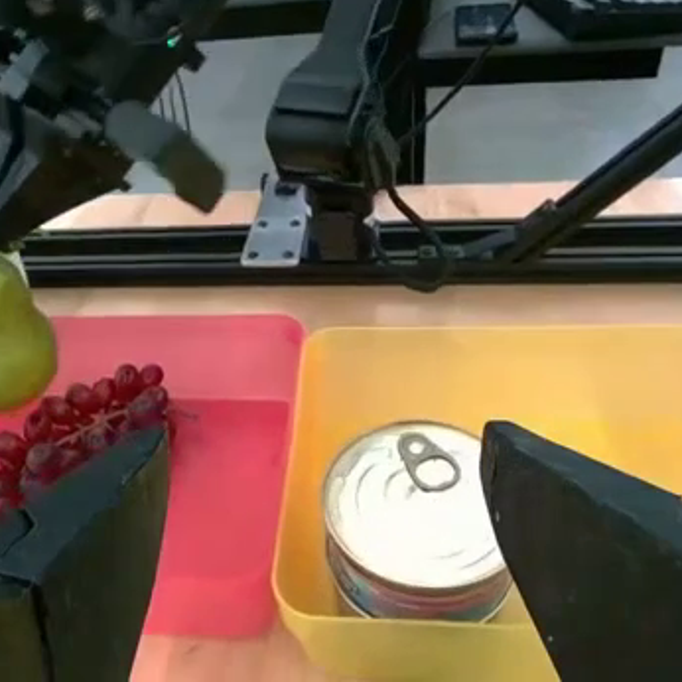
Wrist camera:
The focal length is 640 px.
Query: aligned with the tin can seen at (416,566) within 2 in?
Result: no
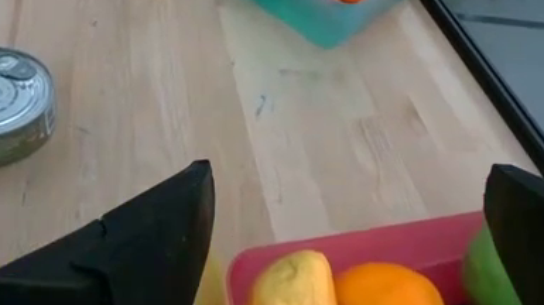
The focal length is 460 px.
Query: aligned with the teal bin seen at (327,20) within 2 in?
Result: yes
